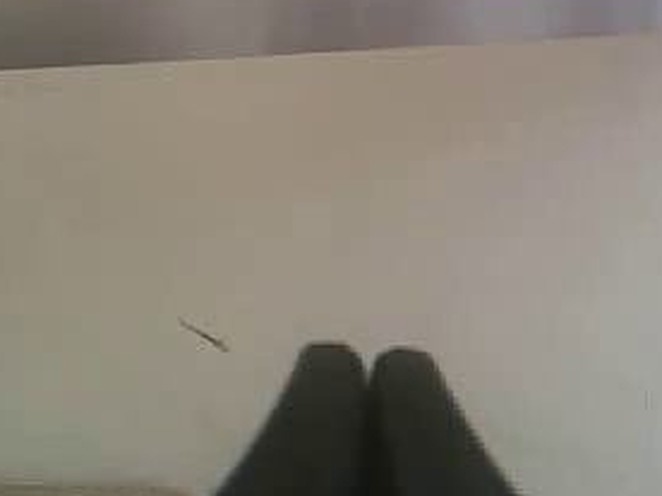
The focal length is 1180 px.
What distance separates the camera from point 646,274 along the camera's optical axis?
59.0cm

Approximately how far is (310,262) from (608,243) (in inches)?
6.06

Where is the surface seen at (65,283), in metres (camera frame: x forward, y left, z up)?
(0.625, 0.137, -0.018)

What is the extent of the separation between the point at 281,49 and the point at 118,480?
388 mm

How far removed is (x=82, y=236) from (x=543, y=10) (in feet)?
1.166

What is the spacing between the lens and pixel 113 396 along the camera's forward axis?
0.560 m

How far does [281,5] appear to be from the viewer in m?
0.803

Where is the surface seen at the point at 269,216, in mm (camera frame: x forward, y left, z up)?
(650, 33, 17)

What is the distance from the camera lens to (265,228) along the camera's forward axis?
2.112ft

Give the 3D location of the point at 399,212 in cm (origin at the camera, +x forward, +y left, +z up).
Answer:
(64.4, -3.7, 2.0)

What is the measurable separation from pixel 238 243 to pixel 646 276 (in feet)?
0.696

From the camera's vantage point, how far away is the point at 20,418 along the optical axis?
0.557 meters

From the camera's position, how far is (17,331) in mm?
600

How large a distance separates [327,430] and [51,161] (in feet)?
2.095

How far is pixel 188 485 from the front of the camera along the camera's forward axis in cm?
51.8

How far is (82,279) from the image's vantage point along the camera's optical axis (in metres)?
0.625

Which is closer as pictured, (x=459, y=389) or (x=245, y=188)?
(x=459, y=389)

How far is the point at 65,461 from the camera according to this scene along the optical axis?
0.535 m

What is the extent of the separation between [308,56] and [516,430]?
34.0cm
